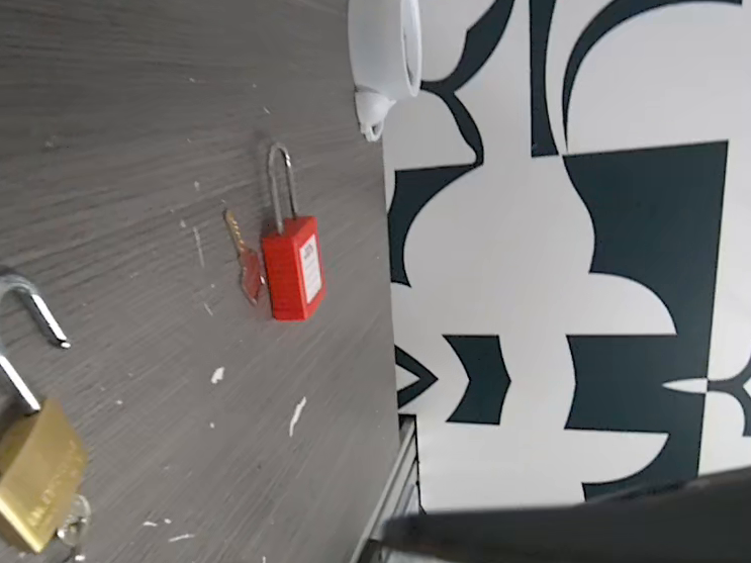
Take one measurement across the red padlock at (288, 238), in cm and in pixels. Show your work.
Actual size ≈ 9.7 cm
Edges: (276, 144), (300, 320)
Size in the image = √((300 - 276)² + (320 - 144)²) = 178 px
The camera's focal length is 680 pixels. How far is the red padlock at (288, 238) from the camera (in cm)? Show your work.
Distance from the camera = focal length · actual size / size in the image = 680 · 9.7 / 178 = 37.1 cm
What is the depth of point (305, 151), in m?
0.43
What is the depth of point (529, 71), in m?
0.63
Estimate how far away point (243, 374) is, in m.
0.35
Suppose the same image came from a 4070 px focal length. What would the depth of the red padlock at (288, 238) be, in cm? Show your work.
Distance from the camera = focal length · actual size / size in the image = 4070 · 9.7 / 178 = 221.8 cm
